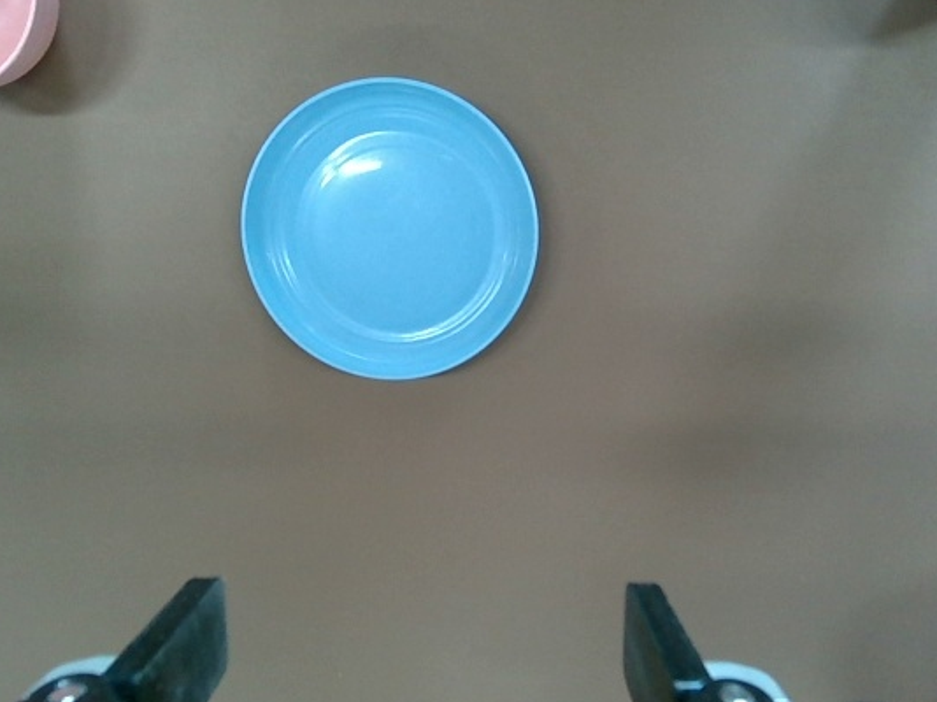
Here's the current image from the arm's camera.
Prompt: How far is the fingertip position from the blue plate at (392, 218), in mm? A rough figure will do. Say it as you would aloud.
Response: three hundred forty-two millimetres

